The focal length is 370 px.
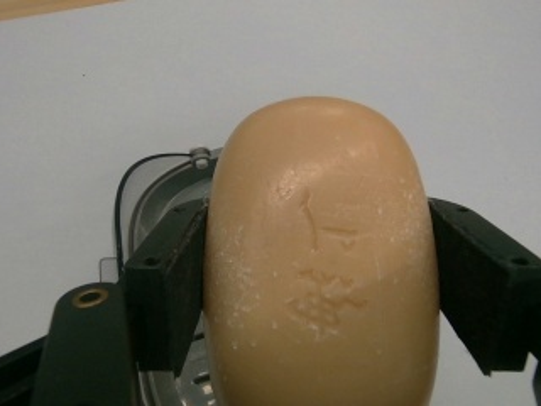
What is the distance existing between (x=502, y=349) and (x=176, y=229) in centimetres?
7.0

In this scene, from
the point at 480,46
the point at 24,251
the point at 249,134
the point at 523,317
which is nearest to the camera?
the point at 523,317

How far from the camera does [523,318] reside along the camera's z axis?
0.07 meters

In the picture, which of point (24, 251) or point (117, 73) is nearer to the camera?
point (24, 251)

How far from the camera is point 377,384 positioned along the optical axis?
0.07 meters

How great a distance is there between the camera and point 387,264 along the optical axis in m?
0.08

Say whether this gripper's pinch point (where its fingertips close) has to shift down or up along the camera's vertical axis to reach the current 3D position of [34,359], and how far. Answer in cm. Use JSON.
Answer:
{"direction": "down", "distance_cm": 2.0}

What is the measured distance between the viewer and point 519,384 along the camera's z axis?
0.18 metres

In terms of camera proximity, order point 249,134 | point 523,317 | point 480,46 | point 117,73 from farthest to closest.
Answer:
point 480,46, point 117,73, point 249,134, point 523,317

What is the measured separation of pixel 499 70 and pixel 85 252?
329mm

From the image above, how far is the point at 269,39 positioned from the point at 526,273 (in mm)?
275

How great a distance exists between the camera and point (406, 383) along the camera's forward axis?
0.239ft

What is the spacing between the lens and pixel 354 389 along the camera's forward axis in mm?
70

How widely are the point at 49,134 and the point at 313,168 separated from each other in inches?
8.63

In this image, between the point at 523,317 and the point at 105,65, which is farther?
the point at 105,65

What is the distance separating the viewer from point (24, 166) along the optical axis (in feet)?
0.73

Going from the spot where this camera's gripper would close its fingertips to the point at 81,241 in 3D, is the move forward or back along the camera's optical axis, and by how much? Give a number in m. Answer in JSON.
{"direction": "forward", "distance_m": 0.089}

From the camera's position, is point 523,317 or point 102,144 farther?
point 102,144

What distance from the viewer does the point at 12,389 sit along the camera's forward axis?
0.06m

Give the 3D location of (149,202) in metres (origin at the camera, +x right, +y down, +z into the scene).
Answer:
(-0.058, 0.000, 0.177)

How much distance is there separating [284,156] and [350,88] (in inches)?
8.27

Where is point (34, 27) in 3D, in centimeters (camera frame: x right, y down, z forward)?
(-18.3, -13.6, 28.6)

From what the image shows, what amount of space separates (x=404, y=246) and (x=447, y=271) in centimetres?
1.5

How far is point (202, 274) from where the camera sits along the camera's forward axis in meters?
0.09

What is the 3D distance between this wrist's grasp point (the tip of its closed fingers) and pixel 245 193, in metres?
0.04

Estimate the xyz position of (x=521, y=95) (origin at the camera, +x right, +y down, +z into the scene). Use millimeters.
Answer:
(195, -83, 279)

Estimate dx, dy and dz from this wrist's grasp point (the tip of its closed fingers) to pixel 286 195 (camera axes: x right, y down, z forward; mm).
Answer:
(-8, -9, -34)
